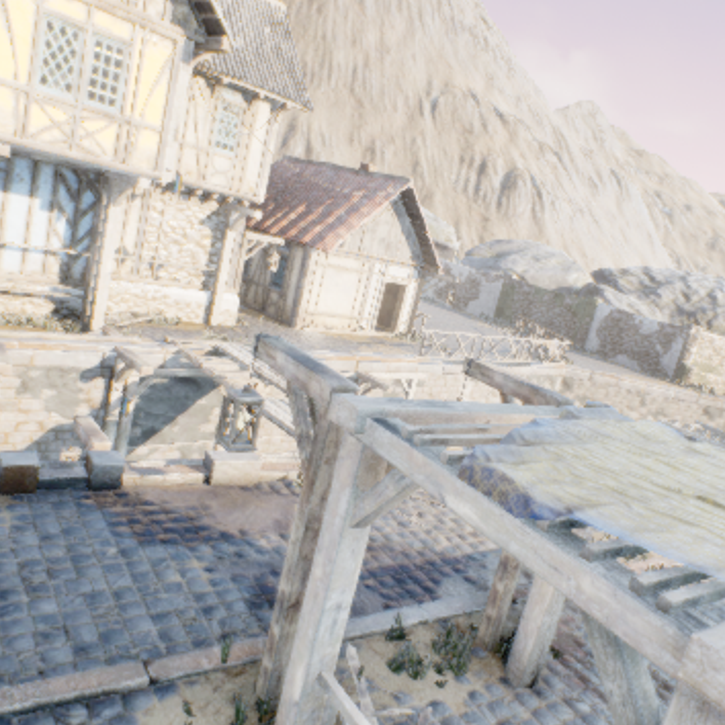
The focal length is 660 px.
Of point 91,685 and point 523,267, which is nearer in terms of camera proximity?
point 91,685

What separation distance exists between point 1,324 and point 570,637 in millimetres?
13764

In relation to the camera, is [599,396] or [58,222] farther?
[599,396]

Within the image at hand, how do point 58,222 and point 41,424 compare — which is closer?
point 41,424

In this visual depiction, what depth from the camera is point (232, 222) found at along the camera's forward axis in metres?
20.1

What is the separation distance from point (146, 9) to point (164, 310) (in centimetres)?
845

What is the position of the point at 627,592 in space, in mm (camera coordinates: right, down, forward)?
(1184, 1019, 2790)

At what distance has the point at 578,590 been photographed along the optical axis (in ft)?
9.80

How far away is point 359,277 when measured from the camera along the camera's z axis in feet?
80.7

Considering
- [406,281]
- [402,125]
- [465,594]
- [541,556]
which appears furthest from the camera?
[402,125]

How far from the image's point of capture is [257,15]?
2005cm

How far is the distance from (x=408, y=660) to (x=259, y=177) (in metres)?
16.5

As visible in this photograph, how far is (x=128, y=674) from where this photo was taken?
5.78m

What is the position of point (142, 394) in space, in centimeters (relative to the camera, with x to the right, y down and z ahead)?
(-522, 77, 1637)

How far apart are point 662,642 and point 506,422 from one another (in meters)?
2.76

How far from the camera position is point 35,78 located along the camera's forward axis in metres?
13.0

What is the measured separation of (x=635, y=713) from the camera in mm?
2762

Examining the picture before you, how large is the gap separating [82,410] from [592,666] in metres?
12.4

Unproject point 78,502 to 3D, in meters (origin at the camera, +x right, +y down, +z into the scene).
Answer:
(-3.51, 1.77, 8.57)

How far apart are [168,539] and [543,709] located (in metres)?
4.70

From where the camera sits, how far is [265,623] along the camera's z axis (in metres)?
6.92

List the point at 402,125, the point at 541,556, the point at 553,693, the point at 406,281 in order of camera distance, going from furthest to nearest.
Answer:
the point at 402,125 → the point at 406,281 → the point at 553,693 → the point at 541,556

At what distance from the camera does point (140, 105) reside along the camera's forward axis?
46.9 feet
